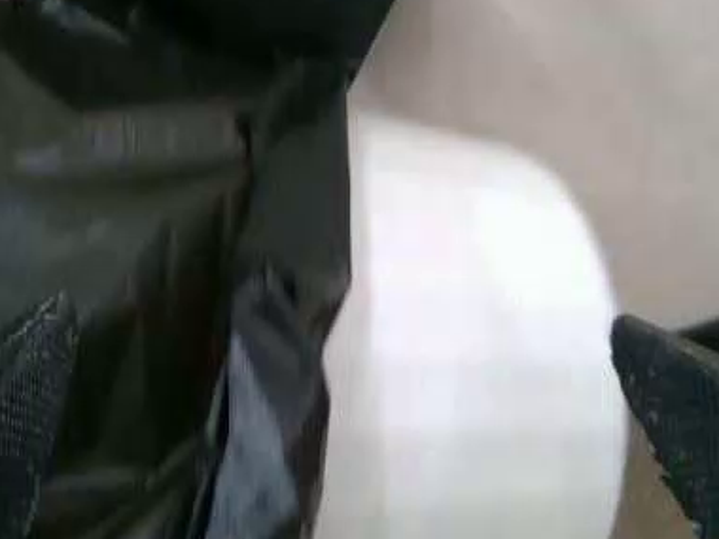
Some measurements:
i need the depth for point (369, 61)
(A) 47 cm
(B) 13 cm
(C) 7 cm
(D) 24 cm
(A)
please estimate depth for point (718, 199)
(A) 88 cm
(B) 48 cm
(B)
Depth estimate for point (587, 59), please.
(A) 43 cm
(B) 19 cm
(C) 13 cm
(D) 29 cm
(A)
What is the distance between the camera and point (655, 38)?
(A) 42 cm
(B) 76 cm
(A)
